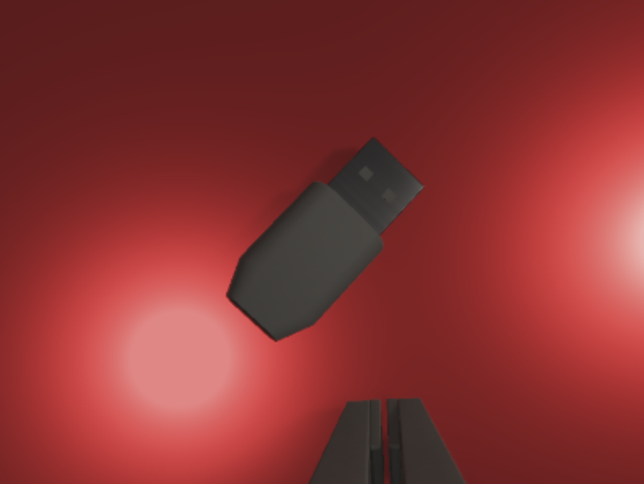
Operator: Depth estimate for the USB stick at [322, 242], please.
Robot: 134mm
Operator: Depth estimate for the surface at [389, 278], please.
Robot: 143mm
Operator: Depth estimate for the surface at [112, 215], please.
Robot: 137mm
Operator: Depth estimate for the surface at [196, 189], please.
Robot: 140mm
